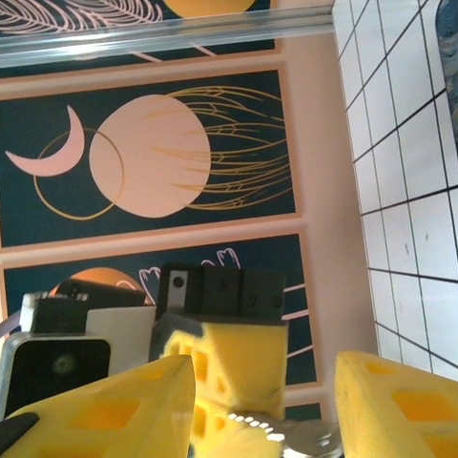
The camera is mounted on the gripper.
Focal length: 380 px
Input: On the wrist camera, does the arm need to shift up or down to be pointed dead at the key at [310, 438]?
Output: down
